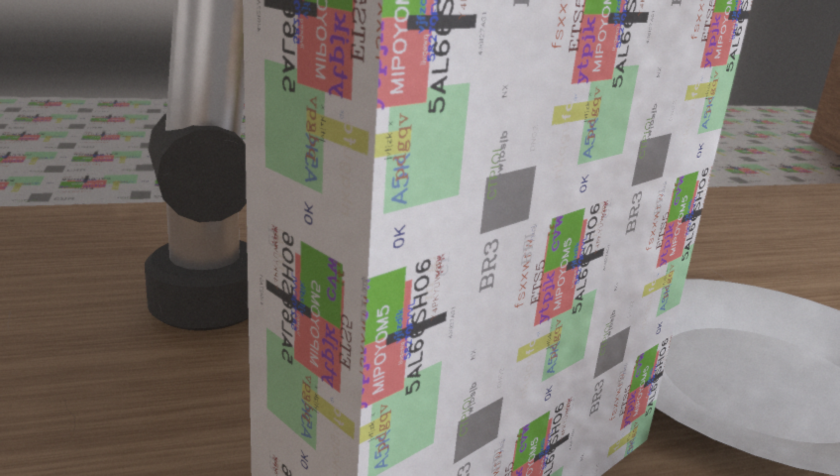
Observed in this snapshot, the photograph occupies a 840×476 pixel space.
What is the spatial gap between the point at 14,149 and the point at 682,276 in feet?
11.921

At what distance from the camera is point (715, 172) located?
3882mm

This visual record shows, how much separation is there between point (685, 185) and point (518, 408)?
0.385 ft

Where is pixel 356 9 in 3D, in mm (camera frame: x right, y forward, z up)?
(-15, 164, 52)

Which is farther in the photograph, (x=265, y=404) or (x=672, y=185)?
(x=672, y=185)

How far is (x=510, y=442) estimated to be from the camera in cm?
26.4

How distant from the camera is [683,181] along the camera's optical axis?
0.965ft

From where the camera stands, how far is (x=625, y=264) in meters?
0.282

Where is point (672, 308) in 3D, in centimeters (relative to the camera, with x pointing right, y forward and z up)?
(11.6, 33.0, -3.3)

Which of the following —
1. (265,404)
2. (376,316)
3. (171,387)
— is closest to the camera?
(376,316)

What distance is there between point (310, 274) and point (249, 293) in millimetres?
38

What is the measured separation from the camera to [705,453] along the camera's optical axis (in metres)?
0.359

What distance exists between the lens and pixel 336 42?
17.1 centimetres

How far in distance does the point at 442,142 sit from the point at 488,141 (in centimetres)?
1.9

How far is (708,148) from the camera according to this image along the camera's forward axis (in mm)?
300

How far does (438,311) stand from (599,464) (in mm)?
168

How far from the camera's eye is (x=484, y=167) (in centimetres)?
20.0

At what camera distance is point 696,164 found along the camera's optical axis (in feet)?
0.975

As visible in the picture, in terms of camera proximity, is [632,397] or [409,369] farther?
[632,397]

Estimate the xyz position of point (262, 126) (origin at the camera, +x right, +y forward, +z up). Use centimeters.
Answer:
(-4.4, 20.3, 3.1)

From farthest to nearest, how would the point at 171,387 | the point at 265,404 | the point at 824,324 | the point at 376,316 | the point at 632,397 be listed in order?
the point at 824,324 > the point at 171,387 > the point at 632,397 > the point at 265,404 > the point at 376,316

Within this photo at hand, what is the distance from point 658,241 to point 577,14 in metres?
0.122
